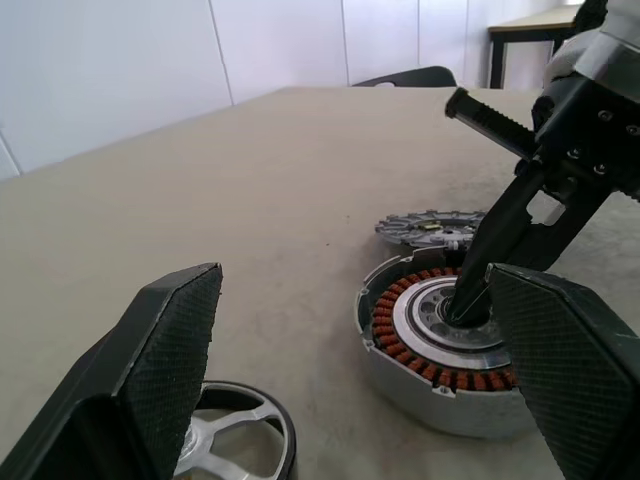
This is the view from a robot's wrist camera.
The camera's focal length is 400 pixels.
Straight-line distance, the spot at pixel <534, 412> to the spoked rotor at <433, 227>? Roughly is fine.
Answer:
174 millimeters
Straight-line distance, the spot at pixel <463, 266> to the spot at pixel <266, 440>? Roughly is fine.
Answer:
111 millimeters
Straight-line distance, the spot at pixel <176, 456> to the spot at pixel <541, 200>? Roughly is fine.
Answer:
162 millimeters
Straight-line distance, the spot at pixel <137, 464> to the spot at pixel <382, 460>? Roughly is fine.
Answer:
113 millimeters
